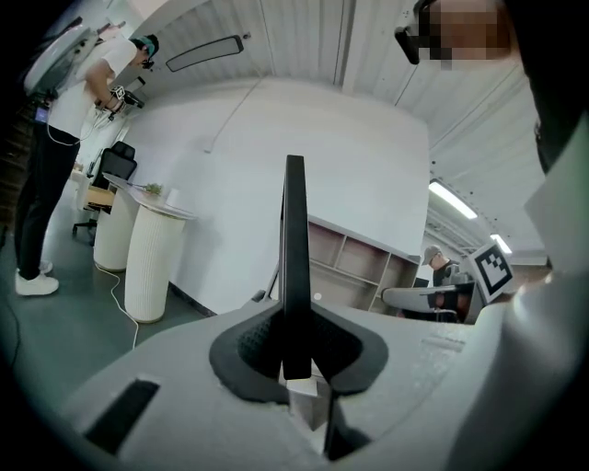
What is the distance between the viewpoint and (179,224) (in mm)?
704

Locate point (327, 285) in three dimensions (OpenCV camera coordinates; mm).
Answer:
(217, 351, 884)

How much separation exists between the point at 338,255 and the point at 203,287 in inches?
40.74

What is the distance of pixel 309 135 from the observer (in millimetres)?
999

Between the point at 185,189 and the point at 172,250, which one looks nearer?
the point at 172,250

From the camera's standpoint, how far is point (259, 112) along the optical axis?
3.484ft

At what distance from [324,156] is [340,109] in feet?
2.06

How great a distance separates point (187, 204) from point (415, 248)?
1.91m

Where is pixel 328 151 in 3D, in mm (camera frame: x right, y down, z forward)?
(259, -641, 975)

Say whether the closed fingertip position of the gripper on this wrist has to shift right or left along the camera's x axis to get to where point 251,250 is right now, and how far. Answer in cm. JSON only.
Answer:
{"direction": "left", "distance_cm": 31.1}

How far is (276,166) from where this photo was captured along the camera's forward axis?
0.99 metres

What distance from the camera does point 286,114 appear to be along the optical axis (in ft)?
3.40

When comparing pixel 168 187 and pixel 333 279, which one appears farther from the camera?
pixel 168 187

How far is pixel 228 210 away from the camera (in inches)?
38.83

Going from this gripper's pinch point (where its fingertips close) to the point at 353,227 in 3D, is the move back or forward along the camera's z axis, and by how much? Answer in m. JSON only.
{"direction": "forward", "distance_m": 0.800}

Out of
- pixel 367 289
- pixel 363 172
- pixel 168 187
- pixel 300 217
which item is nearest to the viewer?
pixel 300 217

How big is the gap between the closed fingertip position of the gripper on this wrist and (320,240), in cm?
82.4

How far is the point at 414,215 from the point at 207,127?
2098mm

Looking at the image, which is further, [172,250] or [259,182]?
[259,182]

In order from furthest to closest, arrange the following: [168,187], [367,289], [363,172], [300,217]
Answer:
[168,187]
[363,172]
[367,289]
[300,217]

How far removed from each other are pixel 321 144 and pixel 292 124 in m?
0.34

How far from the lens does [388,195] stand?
91.4 centimetres

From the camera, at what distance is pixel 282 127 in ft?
3.36

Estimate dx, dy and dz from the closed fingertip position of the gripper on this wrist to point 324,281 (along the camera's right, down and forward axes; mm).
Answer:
(190, 272, 778)

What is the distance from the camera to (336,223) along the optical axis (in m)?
0.92

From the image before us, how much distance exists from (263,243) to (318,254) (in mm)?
384

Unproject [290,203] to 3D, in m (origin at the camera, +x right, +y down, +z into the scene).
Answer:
(-0.003, -0.023, 0.106)
